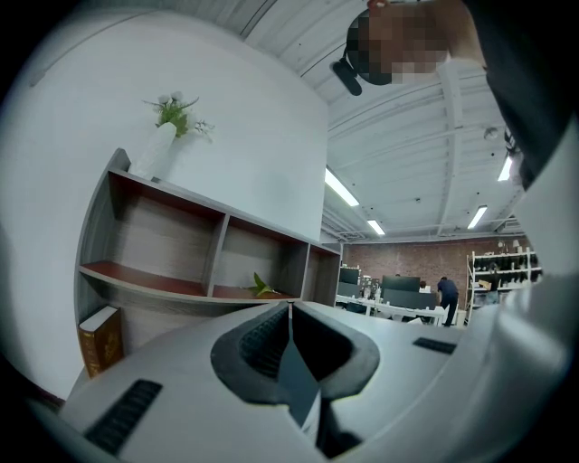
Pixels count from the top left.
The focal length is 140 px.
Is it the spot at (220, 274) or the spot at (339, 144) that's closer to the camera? The spot at (220, 274)
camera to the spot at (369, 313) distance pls 193 centimetres
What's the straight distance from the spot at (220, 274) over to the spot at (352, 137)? 219 centimetres
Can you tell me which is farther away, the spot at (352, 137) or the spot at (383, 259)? The spot at (383, 259)
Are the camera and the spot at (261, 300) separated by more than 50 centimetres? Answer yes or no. No
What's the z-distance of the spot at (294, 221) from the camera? 67 centimetres
